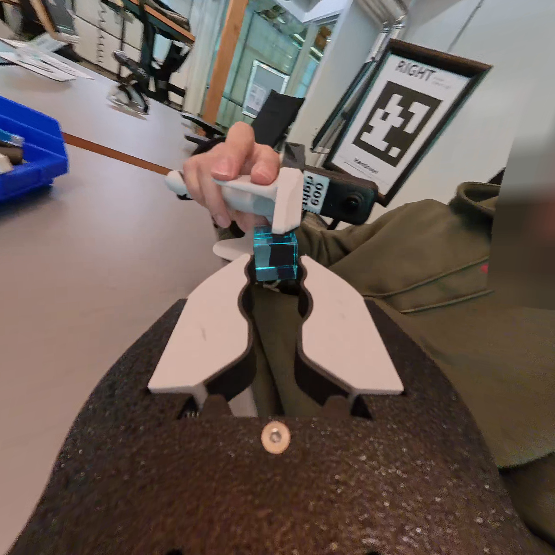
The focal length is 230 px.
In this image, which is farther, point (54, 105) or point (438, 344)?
point (54, 105)

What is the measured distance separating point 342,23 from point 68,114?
3.96 meters

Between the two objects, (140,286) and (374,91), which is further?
(374,91)

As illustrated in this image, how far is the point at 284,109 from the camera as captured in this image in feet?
3.64

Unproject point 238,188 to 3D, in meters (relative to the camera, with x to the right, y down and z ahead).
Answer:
(-0.025, -0.056, 0.146)

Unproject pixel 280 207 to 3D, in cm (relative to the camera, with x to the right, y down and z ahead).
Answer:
(0.2, -3.8, 12.7)

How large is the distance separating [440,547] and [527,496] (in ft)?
0.99

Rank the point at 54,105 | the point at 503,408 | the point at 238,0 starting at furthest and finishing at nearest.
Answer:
1. the point at 238,0
2. the point at 54,105
3. the point at 503,408

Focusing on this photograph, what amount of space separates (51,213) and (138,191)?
195 mm

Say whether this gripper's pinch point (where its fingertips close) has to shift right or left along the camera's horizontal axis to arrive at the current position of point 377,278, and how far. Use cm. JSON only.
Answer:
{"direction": "right", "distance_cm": 16.4}

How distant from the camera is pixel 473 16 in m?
2.30

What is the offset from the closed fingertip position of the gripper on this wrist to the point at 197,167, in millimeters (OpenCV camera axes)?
(-65, -80, 49)

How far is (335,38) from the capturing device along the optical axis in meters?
3.11

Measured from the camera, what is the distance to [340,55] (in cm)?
322.7

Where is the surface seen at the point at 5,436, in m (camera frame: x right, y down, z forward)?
(-0.191, 0.112, 0.164)

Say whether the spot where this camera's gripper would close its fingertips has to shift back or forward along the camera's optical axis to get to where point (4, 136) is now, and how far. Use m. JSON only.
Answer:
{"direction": "forward", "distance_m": 0.168}

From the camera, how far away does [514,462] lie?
0.21 m

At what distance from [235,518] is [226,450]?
0.034 feet

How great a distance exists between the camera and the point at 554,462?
206mm

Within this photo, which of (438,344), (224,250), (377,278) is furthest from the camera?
(377,278)

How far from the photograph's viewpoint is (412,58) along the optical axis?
536 millimetres

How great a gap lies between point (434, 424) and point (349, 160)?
29.18 inches

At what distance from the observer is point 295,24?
15.376 ft

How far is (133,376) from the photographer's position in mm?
65

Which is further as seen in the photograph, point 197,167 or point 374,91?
point 374,91

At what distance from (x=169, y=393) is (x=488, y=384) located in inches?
13.16

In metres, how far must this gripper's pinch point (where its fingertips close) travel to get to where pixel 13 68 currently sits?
1.22
